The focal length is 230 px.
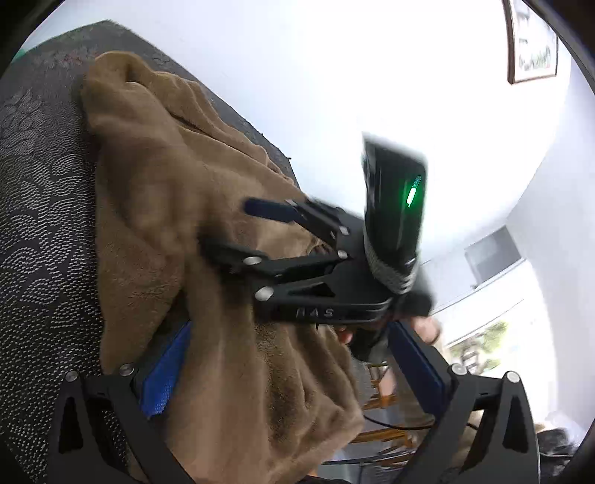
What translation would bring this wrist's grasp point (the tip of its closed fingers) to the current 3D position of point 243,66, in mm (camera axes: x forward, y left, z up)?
(275, 123, 480)

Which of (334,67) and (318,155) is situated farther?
(318,155)

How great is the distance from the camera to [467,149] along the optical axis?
0.850 metres

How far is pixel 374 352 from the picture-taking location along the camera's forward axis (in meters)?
0.171

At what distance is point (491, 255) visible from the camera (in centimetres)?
226.9

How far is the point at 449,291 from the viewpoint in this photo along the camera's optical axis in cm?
253.9

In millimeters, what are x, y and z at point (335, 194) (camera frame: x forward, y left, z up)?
(994, -179, 260)

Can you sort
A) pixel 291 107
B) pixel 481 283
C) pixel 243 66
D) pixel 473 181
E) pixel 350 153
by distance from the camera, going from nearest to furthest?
pixel 243 66, pixel 291 107, pixel 350 153, pixel 473 181, pixel 481 283

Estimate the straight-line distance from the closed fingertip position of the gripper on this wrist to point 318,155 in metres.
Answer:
0.744

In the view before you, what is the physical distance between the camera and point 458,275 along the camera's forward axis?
246.8cm

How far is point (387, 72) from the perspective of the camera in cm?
48.3

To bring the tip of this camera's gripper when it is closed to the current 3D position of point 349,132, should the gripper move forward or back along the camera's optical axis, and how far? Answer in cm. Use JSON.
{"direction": "forward", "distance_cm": 56.3}

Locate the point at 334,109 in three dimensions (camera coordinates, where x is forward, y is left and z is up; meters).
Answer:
(0.597, -0.120, 0.437)

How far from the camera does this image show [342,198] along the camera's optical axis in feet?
3.405

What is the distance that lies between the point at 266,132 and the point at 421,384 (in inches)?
27.84

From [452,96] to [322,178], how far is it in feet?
2.141

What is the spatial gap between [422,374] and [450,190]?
150.1cm

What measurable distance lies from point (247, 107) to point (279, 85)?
0.107 metres

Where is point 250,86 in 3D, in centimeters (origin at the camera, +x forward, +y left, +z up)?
(46.9, 11.3, 42.4)

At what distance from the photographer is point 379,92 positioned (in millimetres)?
554

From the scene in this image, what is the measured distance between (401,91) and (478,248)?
2.794 meters

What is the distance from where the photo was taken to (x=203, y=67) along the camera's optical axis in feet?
1.228

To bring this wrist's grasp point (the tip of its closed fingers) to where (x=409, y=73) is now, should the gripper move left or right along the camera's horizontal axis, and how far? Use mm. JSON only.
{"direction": "right", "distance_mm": 356}

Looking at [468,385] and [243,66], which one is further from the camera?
[243,66]

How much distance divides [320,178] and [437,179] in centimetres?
71.0

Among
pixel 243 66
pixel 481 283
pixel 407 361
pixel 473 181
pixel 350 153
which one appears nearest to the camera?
pixel 407 361

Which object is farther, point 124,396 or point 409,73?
point 409,73
